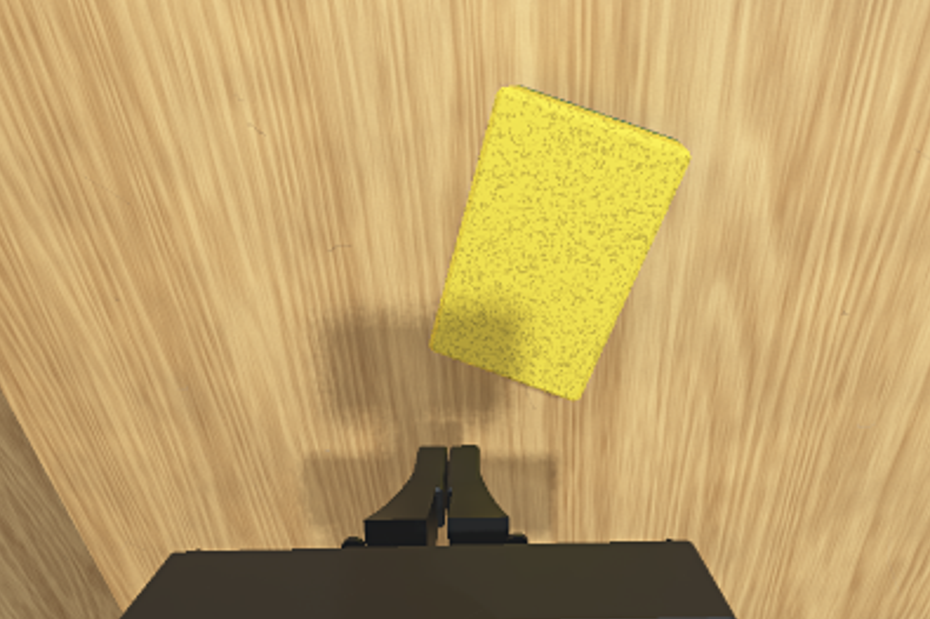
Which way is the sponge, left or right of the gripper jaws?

right

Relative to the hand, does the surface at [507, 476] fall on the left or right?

right

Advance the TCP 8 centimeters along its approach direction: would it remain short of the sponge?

no

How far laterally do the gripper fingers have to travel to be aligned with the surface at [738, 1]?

9.0 centimeters to the right

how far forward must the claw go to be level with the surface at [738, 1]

4.8 centimeters

